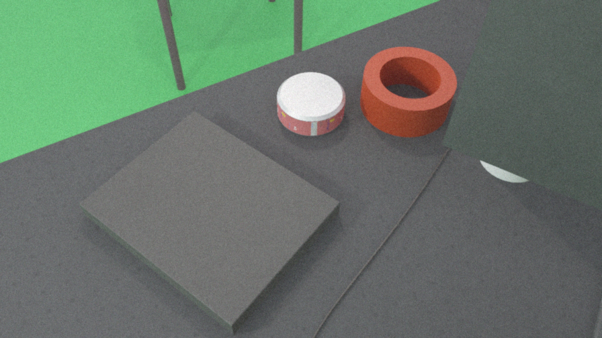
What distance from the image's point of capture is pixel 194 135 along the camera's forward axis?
63.6 cm

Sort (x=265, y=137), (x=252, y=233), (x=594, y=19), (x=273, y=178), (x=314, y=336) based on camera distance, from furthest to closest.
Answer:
(x=265, y=137) → (x=273, y=178) → (x=252, y=233) → (x=314, y=336) → (x=594, y=19)

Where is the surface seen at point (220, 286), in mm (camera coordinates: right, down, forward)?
(-78, 113, 520)

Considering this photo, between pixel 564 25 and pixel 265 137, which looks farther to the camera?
pixel 265 137

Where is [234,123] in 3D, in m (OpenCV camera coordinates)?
(-0.084, -0.058, 0.682)

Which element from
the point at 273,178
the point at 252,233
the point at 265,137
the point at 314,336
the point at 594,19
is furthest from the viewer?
the point at 265,137

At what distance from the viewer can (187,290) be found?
0.518 m

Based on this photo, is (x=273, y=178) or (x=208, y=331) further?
(x=273, y=178)

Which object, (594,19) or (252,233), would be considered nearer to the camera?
(594,19)

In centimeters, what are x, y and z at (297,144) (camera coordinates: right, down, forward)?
(-0.5, -3.0, 66.2)

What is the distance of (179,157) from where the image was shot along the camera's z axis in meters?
0.616

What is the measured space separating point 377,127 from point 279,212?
188 millimetres

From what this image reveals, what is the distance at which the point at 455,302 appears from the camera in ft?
1.769

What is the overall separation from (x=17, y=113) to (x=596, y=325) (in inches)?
64.03

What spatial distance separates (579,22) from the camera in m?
0.338

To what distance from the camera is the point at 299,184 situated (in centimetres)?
59.5

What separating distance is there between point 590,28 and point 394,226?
1.007 feet

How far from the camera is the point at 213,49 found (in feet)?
5.962

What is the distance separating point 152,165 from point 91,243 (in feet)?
0.350

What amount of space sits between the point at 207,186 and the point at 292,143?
0.415ft

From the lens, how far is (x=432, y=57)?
0.691 meters

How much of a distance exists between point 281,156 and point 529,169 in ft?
0.972

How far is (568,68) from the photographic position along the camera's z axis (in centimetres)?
36.4
